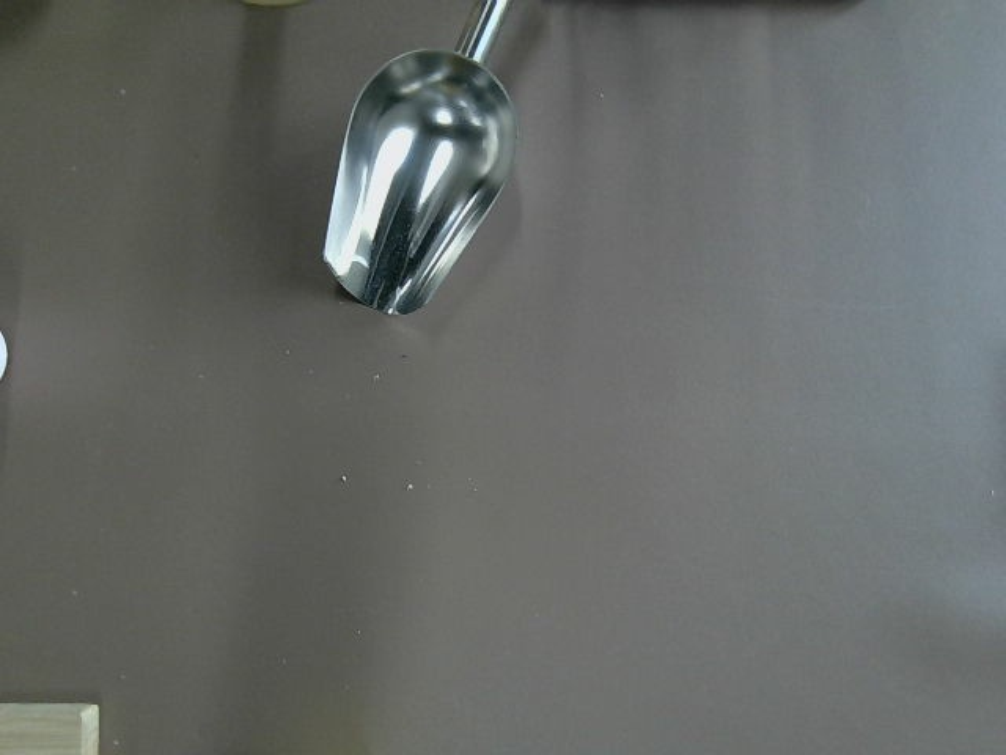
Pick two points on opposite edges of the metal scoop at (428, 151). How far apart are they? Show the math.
True span ≈ 14.6 cm
Edge pixels: (395, 312), (449, 52)
Span in pixels = sqrt((449 - 395)^2 + (312 - 52)^2) = 266 px
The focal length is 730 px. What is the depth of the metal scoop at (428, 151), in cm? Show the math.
Depth = focal length * true span / span in pixels = 730 * 14.6 / 266 = 40.1 cm
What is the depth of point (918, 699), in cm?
40.1
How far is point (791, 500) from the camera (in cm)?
41.5
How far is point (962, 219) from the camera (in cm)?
42.8
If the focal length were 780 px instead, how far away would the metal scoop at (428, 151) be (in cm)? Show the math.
Depth = focal length * true span / span in pixels = 780 * 14.6 / 266 = 42.8 cm
